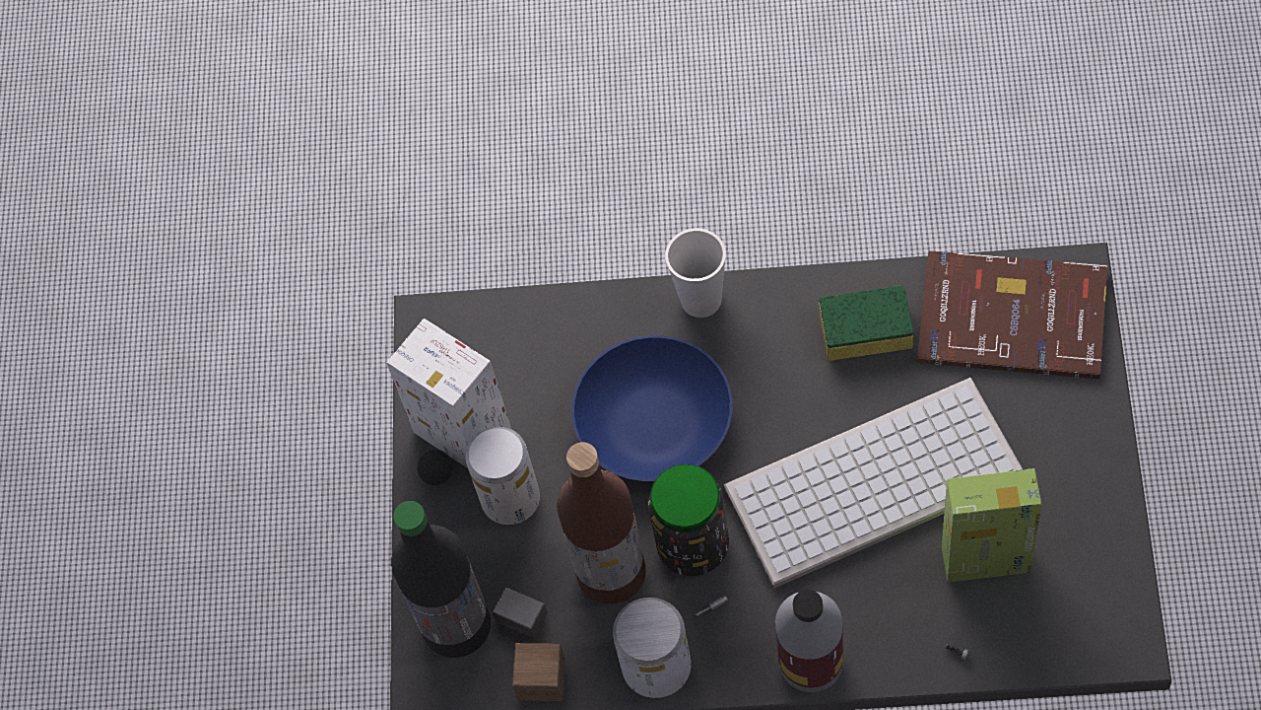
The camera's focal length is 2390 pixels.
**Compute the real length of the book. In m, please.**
0.20 meters.

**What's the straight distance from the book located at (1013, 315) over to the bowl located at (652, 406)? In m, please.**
0.42 meters.

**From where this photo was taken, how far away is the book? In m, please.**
2.68 meters.

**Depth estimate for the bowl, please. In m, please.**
2.68 meters.

